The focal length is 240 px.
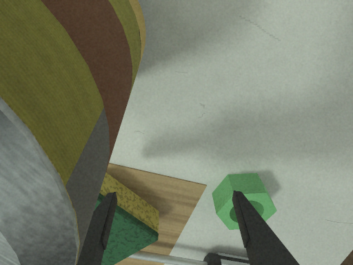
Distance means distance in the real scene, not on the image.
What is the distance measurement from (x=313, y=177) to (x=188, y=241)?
12.3 centimetres

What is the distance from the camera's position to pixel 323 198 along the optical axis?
0.201 meters

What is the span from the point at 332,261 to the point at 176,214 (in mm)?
183

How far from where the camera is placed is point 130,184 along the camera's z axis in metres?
0.183

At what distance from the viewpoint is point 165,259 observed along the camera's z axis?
0.213 metres

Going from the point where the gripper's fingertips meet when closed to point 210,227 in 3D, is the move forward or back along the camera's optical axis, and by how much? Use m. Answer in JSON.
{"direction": "forward", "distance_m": 0.073}

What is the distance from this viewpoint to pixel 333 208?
0.208 m

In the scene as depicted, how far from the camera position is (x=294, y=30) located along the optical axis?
129 mm

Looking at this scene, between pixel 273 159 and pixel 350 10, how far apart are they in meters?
0.099

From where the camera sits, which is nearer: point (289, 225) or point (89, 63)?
point (89, 63)

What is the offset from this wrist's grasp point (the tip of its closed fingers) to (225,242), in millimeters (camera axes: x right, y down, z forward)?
(47, 67, 86)

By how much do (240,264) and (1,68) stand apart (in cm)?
25.0

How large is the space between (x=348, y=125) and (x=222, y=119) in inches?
3.40

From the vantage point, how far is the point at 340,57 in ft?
0.453

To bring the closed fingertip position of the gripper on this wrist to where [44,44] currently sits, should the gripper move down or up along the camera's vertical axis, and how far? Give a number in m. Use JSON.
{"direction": "up", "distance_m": 0.048}

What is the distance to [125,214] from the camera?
163mm

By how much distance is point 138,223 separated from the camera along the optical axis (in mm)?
170

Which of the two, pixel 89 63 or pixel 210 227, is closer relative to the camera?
pixel 89 63

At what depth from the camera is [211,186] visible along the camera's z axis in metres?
0.189

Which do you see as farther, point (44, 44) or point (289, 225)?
point (289, 225)

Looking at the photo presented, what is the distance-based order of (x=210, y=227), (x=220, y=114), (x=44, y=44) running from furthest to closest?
(x=210, y=227) > (x=220, y=114) > (x=44, y=44)

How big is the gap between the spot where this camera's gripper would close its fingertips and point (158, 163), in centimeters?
3.7

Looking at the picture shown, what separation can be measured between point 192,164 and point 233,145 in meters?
0.032

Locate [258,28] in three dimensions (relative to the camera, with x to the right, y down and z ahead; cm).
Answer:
(4.4, -5.5, 12.8)

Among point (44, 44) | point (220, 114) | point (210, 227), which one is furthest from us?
point (210, 227)

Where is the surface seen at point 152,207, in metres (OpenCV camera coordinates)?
(-0.019, 0.060, 0.193)

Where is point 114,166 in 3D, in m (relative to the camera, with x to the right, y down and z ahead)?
(-0.044, 0.024, 0.173)
